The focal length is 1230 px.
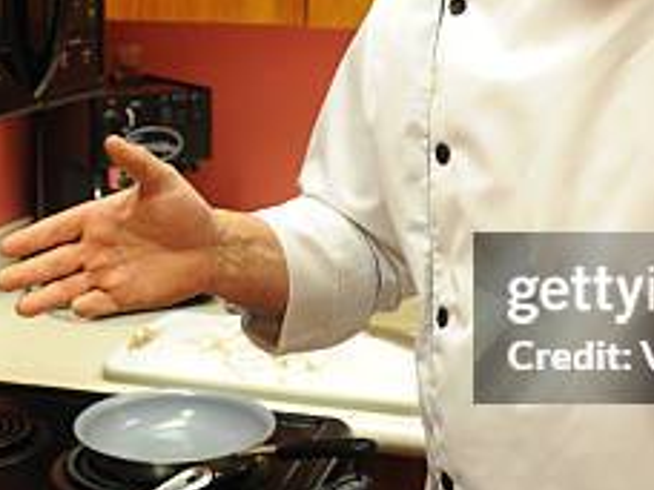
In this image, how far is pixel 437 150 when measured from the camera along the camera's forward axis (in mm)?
1225

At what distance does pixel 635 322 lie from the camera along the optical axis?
1127 millimetres

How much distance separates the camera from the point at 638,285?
3.65 ft

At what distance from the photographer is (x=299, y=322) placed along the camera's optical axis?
50.4 inches

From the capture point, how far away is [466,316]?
120 cm

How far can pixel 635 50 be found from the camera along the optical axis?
1.12m

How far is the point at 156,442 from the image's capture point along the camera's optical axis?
4.45 feet

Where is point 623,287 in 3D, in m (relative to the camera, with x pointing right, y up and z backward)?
(0.27, -0.04, -1.12)

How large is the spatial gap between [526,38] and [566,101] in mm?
89

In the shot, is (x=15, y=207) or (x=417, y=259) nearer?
(x=417, y=259)

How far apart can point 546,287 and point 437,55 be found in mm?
259

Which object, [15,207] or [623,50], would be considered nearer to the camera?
[623,50]

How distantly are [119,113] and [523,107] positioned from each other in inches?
40.6

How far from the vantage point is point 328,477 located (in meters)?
1.31

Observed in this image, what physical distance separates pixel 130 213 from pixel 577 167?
41 centimetres

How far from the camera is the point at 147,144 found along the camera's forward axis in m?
2.07

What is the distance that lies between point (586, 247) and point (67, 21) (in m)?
0.55

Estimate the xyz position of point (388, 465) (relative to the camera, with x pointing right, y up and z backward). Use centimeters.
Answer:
(8, -28, -159)

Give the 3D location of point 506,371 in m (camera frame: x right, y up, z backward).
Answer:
(0.17, -0.12, -1.17)

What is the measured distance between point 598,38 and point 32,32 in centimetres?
54
